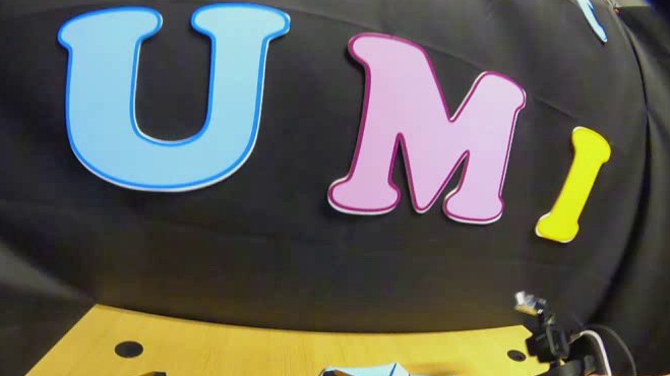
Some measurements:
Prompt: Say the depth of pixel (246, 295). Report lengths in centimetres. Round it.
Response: 54

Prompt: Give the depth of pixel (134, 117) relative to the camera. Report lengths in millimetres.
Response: 367

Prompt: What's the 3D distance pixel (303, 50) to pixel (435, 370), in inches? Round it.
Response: 26

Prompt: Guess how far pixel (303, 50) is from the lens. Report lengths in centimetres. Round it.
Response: 42

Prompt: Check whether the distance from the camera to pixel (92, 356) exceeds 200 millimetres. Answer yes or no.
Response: yes

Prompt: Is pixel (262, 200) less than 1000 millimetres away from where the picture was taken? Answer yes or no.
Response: yes

